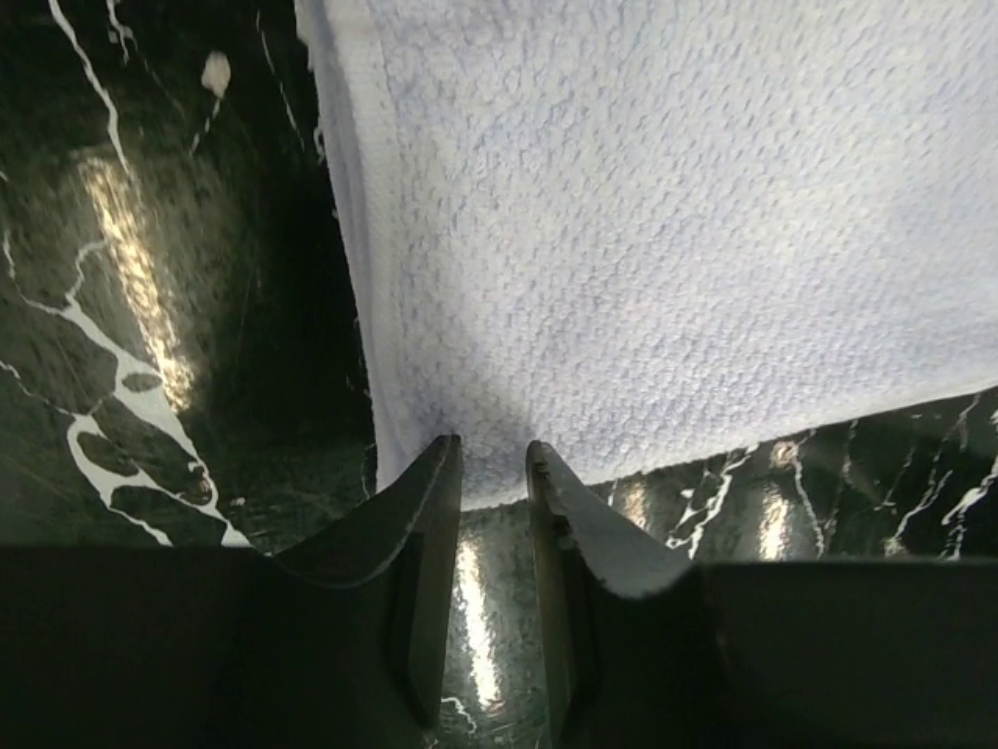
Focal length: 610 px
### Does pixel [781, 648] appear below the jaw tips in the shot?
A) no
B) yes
B

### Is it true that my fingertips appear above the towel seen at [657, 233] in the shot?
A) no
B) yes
A

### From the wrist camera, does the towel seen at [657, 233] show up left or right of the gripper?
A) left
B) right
B

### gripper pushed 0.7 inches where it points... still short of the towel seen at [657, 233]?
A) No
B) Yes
B

